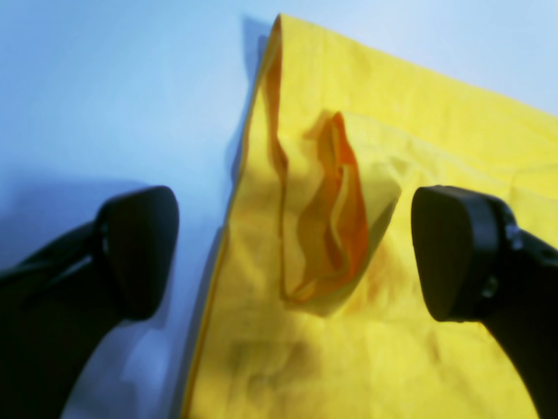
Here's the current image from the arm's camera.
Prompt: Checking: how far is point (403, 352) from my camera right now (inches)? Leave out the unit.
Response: 5

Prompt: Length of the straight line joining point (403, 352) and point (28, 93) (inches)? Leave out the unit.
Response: 7

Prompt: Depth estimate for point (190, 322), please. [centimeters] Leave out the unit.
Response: 12

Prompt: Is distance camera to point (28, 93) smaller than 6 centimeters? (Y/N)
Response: N

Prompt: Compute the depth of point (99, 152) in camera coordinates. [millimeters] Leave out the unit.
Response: 121

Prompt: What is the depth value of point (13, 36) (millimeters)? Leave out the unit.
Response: 121

